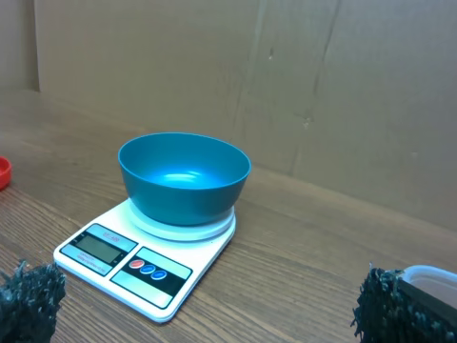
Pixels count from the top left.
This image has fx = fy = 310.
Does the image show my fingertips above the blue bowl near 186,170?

No

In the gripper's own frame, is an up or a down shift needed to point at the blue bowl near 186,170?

Down

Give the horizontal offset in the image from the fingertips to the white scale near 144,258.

Left 7.8 centimeters

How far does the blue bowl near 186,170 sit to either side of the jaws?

Left 4.6 centimeters

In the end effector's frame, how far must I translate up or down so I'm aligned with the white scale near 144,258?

Down 15.6 centimeters

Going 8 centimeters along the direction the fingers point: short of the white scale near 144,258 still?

Yes

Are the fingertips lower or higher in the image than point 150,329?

Higher

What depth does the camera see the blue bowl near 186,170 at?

47.2 centimeters

